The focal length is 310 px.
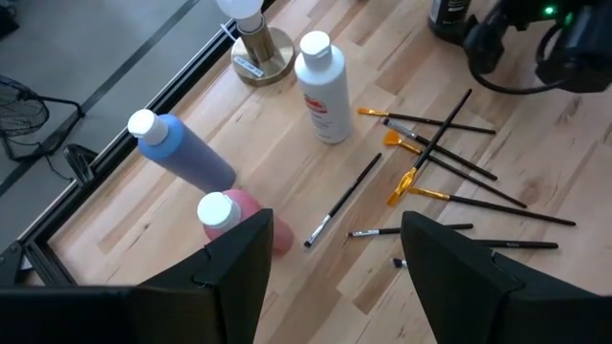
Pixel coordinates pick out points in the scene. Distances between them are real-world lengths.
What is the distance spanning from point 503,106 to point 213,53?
0.42m

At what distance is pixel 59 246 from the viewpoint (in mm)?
441

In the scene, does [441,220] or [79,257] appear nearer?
[441,220]

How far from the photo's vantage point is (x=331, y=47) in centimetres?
27.8

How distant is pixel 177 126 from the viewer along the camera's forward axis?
30.3 cm

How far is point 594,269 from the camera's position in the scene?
314 millimetres

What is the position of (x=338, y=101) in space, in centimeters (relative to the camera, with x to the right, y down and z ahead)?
(3.2, -7.7, 32.7)

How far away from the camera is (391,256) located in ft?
1.16

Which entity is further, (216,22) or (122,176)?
(216,22)

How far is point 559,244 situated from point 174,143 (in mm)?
412

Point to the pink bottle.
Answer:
(234, 219)

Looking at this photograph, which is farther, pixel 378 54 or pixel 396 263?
pixel 378 54

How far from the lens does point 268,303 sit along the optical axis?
1.188 ft

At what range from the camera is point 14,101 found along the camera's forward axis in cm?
137.3

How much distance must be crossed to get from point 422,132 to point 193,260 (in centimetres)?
37.8

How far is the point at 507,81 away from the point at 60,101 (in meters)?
1.90

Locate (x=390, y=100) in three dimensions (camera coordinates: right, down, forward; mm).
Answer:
(112, -101, 421)

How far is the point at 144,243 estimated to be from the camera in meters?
0.42
